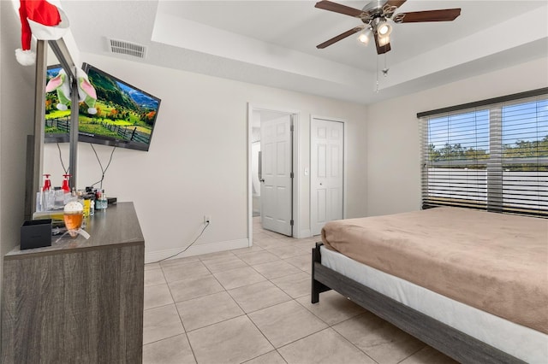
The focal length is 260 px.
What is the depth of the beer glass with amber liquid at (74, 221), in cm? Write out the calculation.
Edge pixels: (73, 200), (73, 237)
Real size ≈ 15.9 cm
Apparent size = 237 − 200 = 37 px
Depth = focal length × real size ÷ apparent size = 260 × 15.9 ÷ 37 = 111.7 cm
